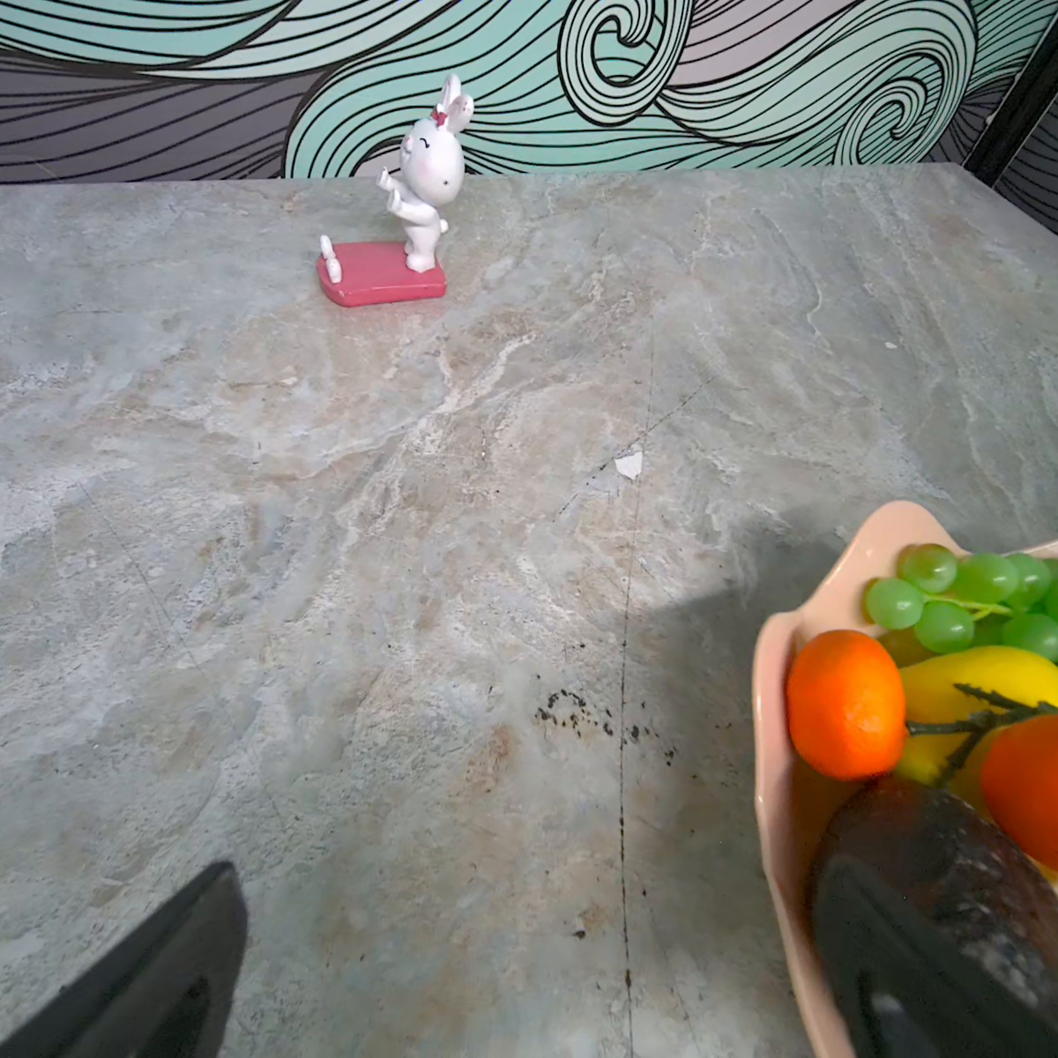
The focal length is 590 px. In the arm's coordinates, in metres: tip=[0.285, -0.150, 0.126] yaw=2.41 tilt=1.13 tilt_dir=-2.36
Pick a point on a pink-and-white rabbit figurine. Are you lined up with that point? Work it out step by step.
Pink-and-white rabbit figurine: pixel (420, 183)
Where the gripper would land if lowered straight down: (477, 963)
Offset right in the picture ≈ -0.051 m
Offset up in the picture ≈ 0.338 m
Picture right, in the arm's axes = (cos(yaw), sin(yaw)) = (cos(2.41), sin(2.41)) = (-0.744, 0.668)
Picture up, in the arm's axes = (-sin(yaw), cos(yaw)) = (-0.668, -0.744)
Move = offset right × picture right + offset up × picture up = -0.051 × (-0.744, 0.668) + 0.338 × (-0.668, -0.744) = (-0.188, -0.286) m
Target = tip + move = (0.285, -0.150) + (-0.188, -0.286) = (0.097, -0.436) m
Distance to move = √((-0.188)² + (-0.286)²) = 0.342 m
Lined up (within 0.02 m)? 0.342 ≥ 0.02, so no
